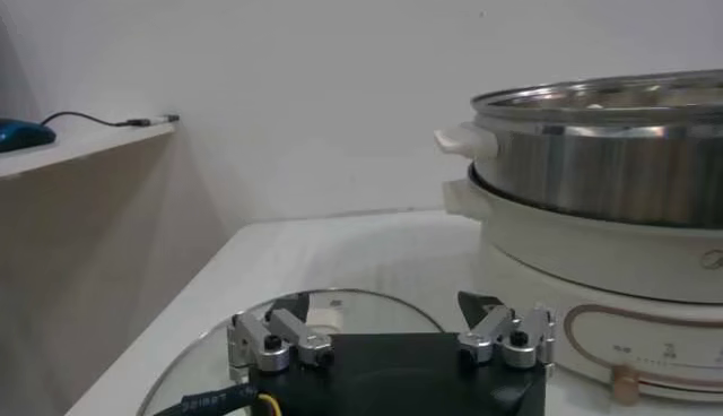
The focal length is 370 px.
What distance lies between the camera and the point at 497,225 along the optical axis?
32.3cm

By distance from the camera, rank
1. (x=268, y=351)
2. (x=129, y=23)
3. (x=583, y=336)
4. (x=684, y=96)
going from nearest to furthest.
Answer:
(x=268, y=351) < (x=583, y=336) < (x=684, y=96) < (x=129, y=23)

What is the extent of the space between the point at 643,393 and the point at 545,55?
1.699 feet

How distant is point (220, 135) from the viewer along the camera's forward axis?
689 millimetres

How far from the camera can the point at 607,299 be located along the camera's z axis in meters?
0.264

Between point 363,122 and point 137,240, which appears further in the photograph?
point 137,240

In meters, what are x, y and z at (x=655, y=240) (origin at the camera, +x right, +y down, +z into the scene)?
(0.187, 0.017, 0.234)

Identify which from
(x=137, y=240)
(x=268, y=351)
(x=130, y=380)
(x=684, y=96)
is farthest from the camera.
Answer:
(x=137, y=240)

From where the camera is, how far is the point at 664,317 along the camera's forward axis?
0.247m

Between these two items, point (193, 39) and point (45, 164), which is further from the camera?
point (193, 39)

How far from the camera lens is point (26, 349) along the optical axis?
90.7cm

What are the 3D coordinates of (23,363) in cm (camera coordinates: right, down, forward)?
(-84.7, 37.3, 92.6)

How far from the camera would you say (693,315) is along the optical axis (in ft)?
0.791

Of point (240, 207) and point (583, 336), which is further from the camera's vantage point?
point (240, 207)

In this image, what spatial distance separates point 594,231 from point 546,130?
0.076 meters

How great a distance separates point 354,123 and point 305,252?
0.245m

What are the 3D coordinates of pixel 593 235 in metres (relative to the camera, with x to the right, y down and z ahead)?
(0.159, 0.015, 0.253)

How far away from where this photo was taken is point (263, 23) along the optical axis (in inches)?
24.23

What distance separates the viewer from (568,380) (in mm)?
302

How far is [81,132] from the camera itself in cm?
59.2

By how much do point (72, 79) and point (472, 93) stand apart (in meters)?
0.715

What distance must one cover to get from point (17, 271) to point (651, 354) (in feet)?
3.677
